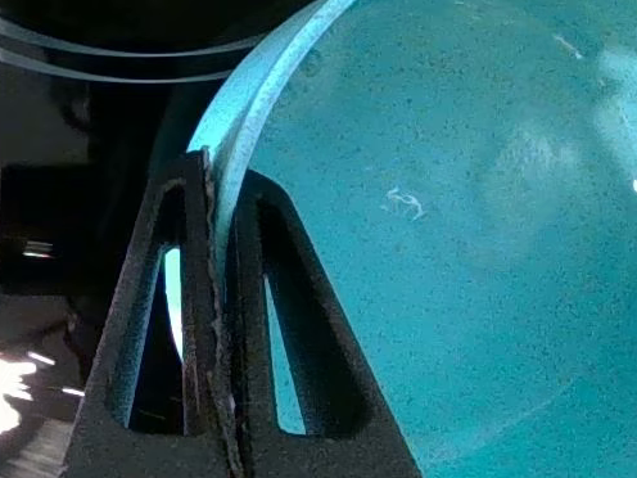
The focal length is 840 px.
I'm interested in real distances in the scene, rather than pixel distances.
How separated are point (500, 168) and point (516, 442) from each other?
0.057 metres

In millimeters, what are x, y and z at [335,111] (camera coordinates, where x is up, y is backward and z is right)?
(26, -173, 3)

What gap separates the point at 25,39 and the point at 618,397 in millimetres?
142

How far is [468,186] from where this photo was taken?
183 millimetres

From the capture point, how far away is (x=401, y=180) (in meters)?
0.180

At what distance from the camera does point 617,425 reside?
181mm

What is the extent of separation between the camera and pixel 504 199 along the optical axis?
185mm

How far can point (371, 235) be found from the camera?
18.1 centimetres

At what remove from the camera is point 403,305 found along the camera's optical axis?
184 mm

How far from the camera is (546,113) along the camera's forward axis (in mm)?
184

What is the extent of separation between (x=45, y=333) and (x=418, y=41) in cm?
10.1

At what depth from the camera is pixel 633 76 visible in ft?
0.587

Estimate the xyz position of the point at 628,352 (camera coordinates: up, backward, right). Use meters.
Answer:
(-0.023, -0.187, 0.061)

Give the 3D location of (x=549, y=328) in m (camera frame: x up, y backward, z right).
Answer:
(-0.018, -0.190, 0.046)

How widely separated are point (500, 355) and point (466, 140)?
46mm

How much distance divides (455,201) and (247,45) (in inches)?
2.15

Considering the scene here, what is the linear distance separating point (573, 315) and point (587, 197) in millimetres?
25

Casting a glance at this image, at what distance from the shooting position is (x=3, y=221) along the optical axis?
17.6 cm
